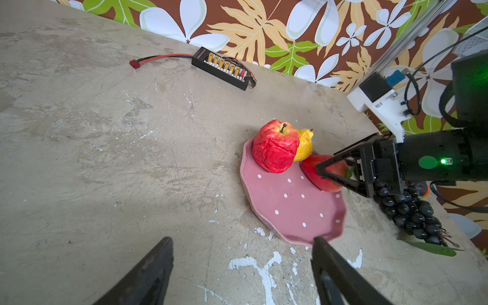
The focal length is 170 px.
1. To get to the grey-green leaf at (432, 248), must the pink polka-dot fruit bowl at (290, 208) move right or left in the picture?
Right
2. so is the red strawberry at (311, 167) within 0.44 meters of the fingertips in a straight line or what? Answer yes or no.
Yes
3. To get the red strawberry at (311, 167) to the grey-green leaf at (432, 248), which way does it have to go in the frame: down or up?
Down
